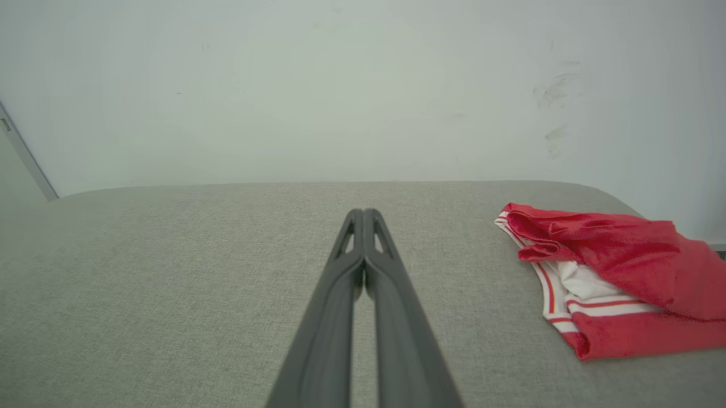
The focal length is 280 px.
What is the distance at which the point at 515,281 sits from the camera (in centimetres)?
26.0

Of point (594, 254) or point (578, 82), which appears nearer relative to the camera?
point (594, 254)

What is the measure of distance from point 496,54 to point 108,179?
1.091 m

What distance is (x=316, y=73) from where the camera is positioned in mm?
601

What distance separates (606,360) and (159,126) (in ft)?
3.025

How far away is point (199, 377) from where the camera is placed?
0.661 ft

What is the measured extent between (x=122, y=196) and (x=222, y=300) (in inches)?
17.41

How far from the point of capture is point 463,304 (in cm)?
24.1

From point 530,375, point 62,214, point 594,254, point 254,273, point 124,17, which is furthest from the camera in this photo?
point 124,17

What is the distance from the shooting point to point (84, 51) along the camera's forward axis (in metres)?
0.639

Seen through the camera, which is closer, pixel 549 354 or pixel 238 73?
pixel 549 354

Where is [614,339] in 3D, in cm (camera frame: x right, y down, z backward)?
(19.0, 10.5, -19.7)

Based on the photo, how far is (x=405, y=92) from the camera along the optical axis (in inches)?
23.38

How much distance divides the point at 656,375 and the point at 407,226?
0.792 ft

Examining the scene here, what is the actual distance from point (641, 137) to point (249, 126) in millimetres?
882

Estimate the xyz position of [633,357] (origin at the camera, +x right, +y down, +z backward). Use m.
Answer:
(0.202, 0.118, -0.192)

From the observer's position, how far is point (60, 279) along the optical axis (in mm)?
303

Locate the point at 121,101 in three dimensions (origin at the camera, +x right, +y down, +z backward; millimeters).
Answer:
(-615, -252, -688)

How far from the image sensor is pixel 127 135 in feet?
2.402

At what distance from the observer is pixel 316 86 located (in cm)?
61.1

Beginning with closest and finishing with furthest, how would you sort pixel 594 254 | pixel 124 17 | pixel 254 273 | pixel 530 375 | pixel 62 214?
pixel 530 375 → pixel 594 254 → pixel 254 273 → pixel 62 214 → pixel 124 17

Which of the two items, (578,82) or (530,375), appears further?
(578,82)

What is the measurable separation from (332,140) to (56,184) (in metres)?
0.954
